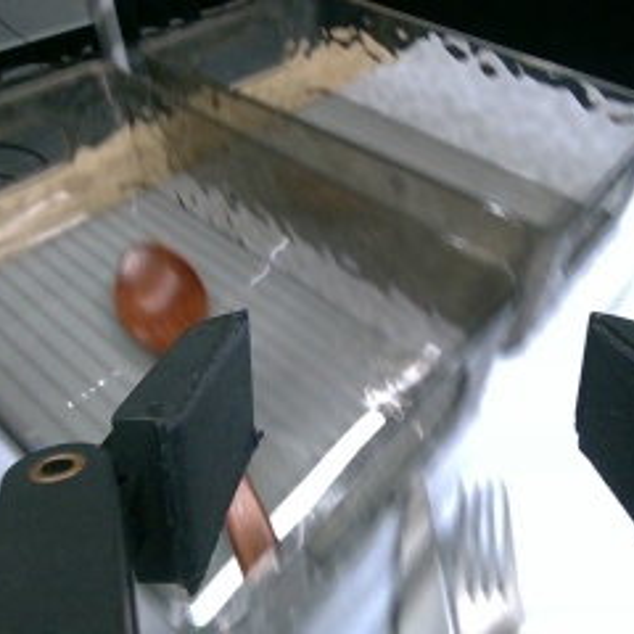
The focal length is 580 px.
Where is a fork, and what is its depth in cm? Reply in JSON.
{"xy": [484, 582], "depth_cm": 21.0}
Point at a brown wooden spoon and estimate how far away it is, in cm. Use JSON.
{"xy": [159, 286], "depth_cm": 26.6}
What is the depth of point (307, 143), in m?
0.275
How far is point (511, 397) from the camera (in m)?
0.266
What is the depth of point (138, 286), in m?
0.265
